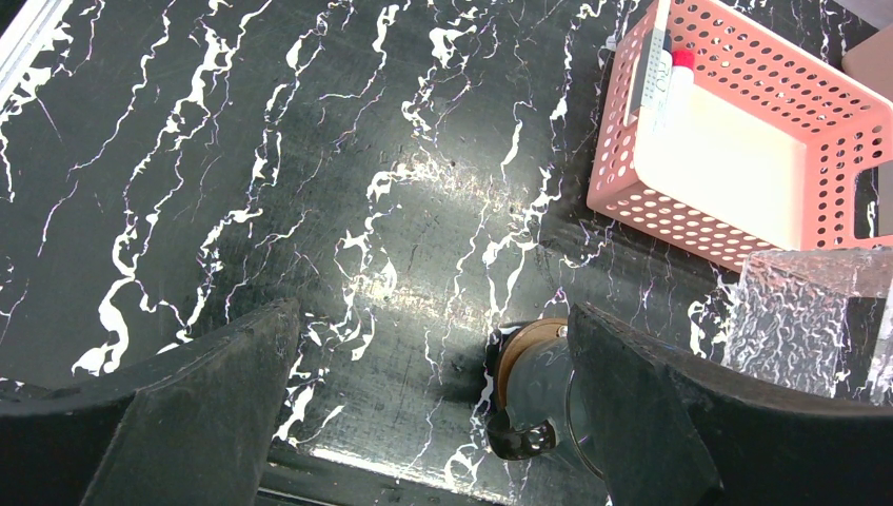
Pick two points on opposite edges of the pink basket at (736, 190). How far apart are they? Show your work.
Actual span: about 21.7 cm
Edges: (707, 258), (797, 47)
Span in pixels = sqrt((797 - 707)^2 + (258 - 47)^2) = 229 px
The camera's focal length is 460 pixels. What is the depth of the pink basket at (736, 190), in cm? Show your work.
Depth = focal length * actual span / span in pixels = 460 * 21.7 / 229 = 43.6 cm
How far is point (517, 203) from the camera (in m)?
0.398
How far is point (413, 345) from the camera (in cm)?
34.6
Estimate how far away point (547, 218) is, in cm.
40.4
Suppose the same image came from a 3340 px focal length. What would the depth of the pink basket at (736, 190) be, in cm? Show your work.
Depth = focal length * actual span / span in pixels = 3340 * 21.7 / 229 = 316.5 cm
